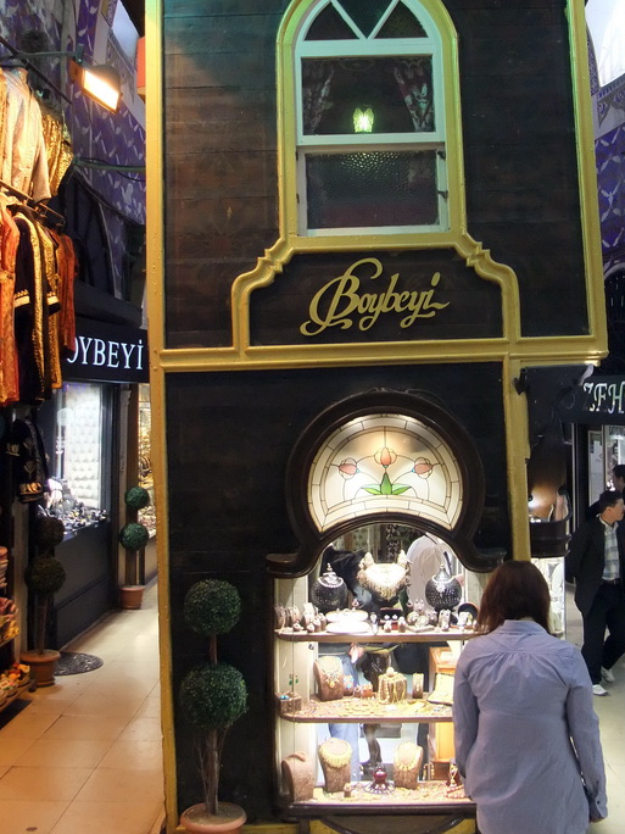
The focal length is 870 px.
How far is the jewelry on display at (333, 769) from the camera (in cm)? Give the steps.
Endpoints: (334, 737), (334, 793)
Real size ≈ 32.5 cm
Size in pixels = 793 - 737 = 56 px
Depth = focal length * real size / size in pixels = 870 * 32.5 / 56 = 504.9 cm
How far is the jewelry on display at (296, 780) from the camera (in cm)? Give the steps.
Endpoints: (298, 752), (298, 802)
Real size ≈ 29.0 cm
Size in pixels = 802 - 752 = 50 px
Depth = focal length * real size / size in pixels = 870 * 29.0 / 50 = 504.6 cm
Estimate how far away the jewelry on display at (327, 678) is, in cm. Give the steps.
Endpoints: (328, 656), (328, 701)
Real size ≈ 27.4 cm
Size in pixels = 701 - 656 = 45 px
Depth = focal length * real size / size in pixels = 870 * 27.4 / 45 = 529.7 cm
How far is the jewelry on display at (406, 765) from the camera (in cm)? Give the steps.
Endpoints: (409, 741), (404, 788)
Real size ≈ 28.1 cm
Size in pixels = sqrt((409 - 404)^2 + (788 - 741)^2) = 47 px
Depth = focal length * real size / size in pixels = 870 * 28.1 / 47 = 520.1 cm
